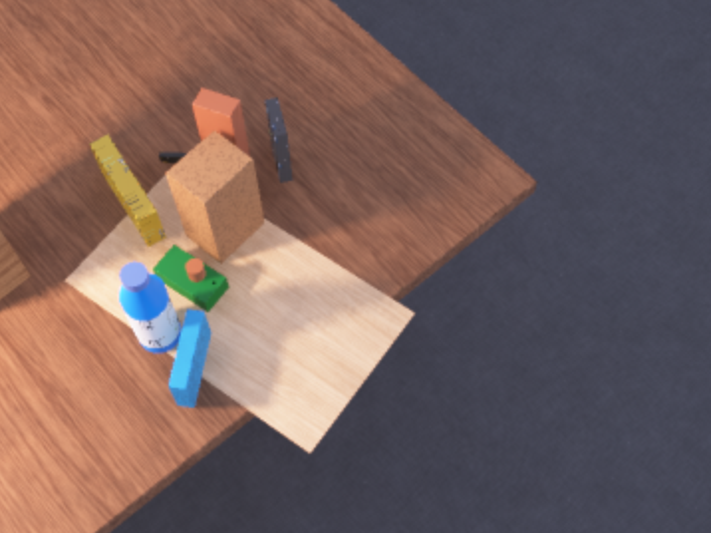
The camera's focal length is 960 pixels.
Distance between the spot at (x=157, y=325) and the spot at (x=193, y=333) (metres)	0.041
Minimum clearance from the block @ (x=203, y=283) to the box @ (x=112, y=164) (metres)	0.029
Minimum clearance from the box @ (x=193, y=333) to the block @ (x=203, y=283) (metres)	0.026
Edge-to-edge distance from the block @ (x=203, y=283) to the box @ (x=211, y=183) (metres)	0.019
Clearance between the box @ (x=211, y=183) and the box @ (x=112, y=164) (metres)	0.025
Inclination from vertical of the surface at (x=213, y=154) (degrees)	90
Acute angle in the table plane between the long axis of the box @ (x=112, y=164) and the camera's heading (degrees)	32
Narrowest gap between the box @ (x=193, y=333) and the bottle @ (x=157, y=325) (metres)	0.015
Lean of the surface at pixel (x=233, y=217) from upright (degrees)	0
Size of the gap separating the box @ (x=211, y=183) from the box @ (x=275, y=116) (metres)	0.058
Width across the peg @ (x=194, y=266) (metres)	0.021
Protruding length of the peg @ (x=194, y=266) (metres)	0.022
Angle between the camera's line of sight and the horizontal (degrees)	62
